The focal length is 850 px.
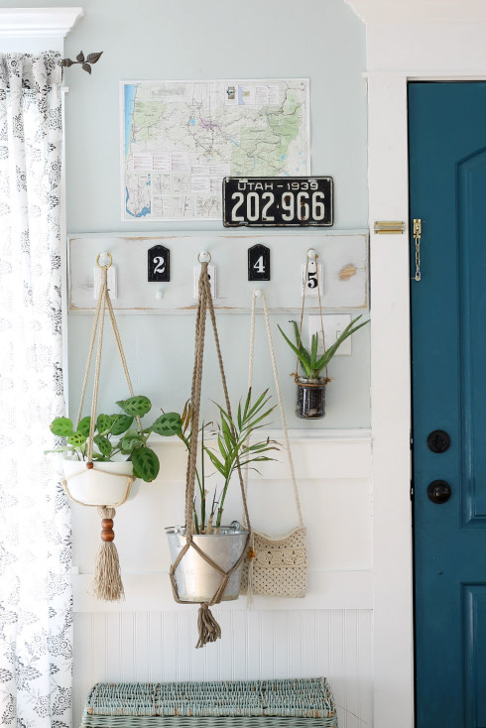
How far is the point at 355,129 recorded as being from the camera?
2486 millimetres

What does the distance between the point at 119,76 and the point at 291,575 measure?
1.53m

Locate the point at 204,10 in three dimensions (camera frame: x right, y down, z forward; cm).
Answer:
(-11, -104, 247)

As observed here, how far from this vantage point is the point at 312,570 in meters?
2.47

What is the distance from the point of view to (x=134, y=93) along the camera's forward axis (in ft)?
8.09

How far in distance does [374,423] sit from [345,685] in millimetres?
771

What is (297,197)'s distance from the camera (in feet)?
8.11

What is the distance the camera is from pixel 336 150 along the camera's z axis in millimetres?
2485

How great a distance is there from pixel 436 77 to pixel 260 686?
5.98 ft

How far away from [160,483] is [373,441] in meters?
0.63

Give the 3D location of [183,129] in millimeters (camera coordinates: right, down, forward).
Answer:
(-173, -686, 2466)

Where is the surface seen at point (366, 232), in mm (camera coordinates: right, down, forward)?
(360, -384, 2480)

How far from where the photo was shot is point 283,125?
2474mm

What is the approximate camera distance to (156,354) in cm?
248

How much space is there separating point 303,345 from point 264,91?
0.75m

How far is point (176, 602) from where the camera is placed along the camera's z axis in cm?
239

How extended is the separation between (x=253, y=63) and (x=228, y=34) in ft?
0.37

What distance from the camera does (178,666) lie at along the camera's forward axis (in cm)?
247
